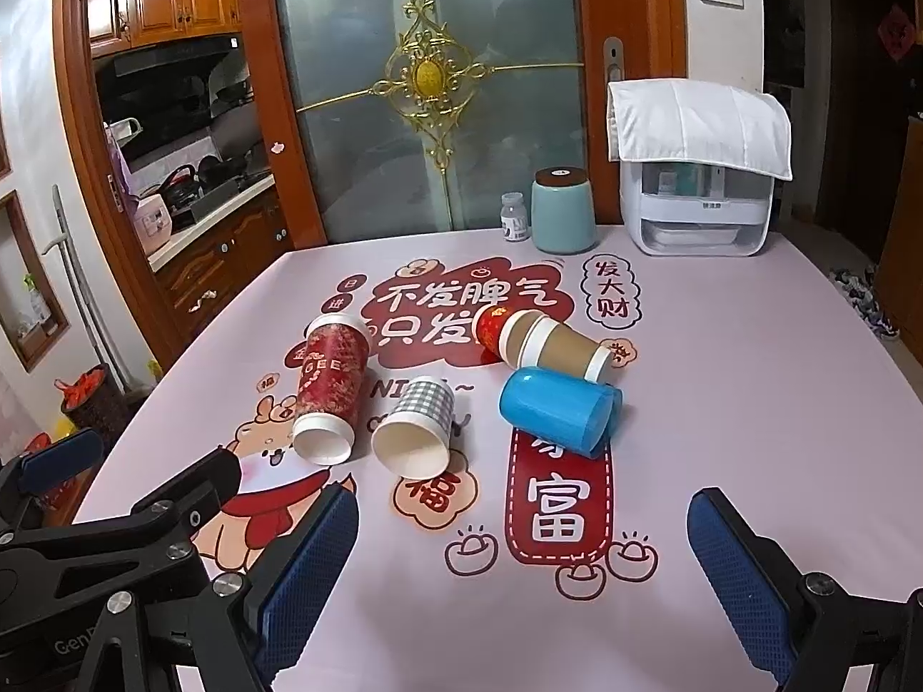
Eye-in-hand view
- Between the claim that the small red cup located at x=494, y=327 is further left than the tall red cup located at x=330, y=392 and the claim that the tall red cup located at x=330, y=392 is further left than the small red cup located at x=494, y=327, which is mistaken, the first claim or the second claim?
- The first claim.
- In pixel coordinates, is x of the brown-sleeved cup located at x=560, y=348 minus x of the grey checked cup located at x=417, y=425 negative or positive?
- Positive.
